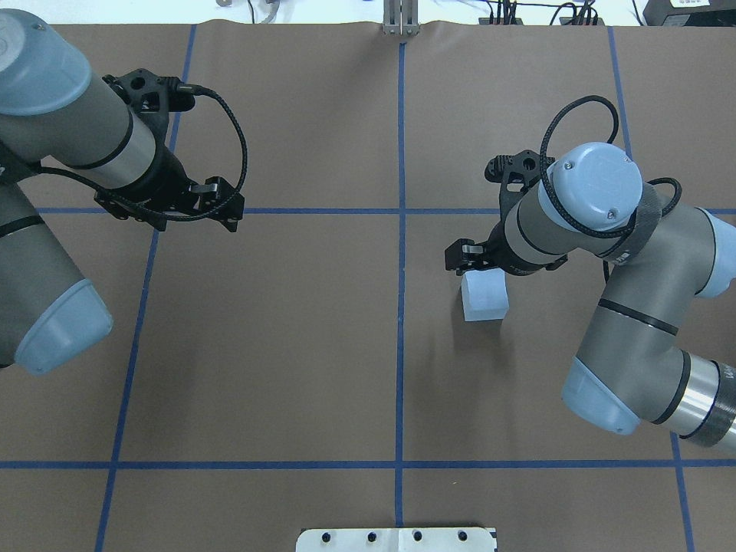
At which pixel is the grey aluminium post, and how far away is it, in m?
(400, 18), 0.991 m
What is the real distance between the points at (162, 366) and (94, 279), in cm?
19.3
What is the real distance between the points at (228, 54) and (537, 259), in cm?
75.9
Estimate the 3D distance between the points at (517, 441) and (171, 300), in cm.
56.7
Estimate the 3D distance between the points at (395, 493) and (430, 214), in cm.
43.7
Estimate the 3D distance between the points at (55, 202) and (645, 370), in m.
0.93
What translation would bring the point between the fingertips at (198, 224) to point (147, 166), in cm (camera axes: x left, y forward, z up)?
-2.5, -17.8, 3.6
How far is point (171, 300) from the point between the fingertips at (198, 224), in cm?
21.9
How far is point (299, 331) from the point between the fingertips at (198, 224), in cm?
23.2
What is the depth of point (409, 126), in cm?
96.2
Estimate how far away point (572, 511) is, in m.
0.74
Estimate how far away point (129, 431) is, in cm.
76.5
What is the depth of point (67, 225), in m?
0.89
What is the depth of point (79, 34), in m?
1.02
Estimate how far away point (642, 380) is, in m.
0.48
